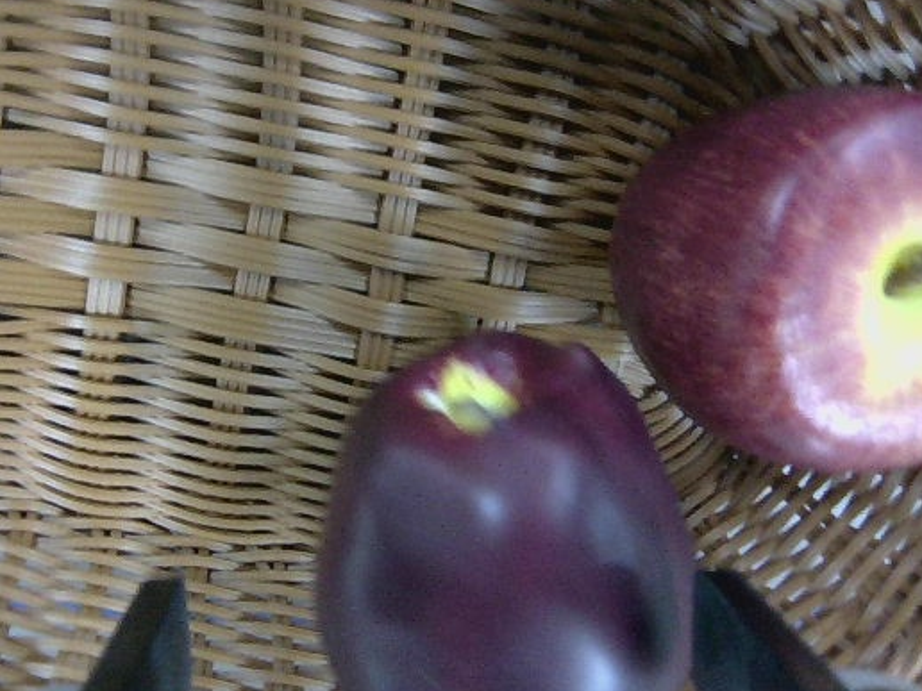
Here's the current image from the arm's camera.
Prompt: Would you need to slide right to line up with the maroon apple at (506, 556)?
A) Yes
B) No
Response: A

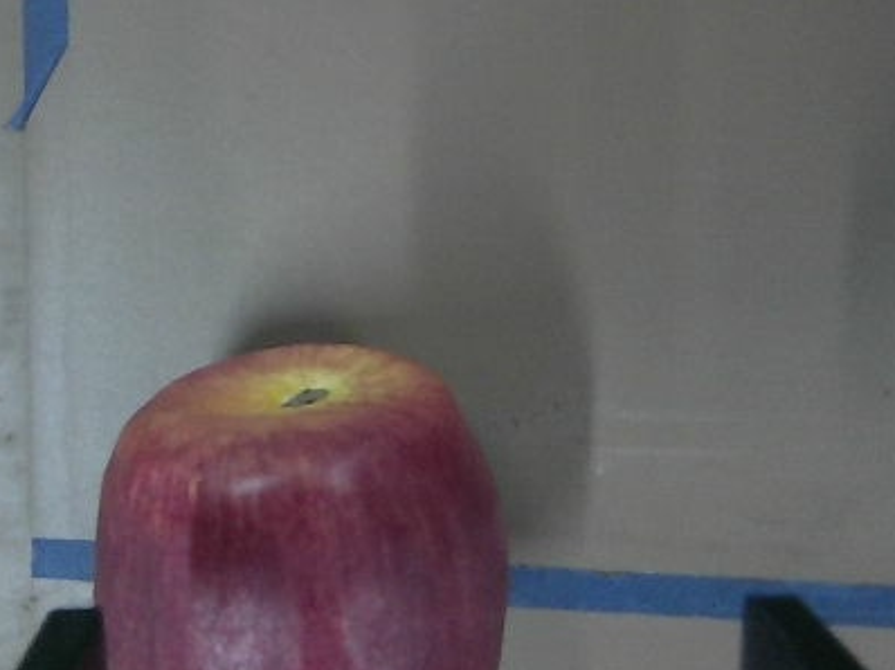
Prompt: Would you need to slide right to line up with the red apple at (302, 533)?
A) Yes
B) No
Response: B

